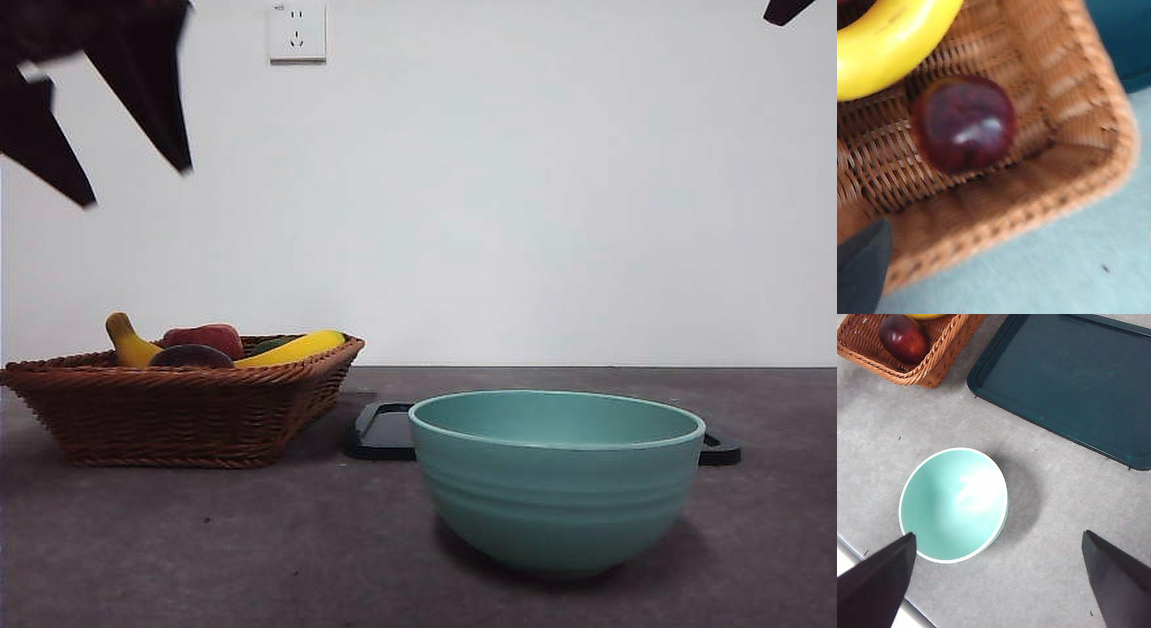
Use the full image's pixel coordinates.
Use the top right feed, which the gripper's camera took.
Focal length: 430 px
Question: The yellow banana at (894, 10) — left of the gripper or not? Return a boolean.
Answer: True

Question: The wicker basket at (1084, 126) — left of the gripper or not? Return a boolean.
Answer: False

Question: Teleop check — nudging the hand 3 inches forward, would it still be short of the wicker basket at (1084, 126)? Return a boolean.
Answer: True

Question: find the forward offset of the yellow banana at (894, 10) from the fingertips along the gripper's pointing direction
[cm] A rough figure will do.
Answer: 15 centimetres.

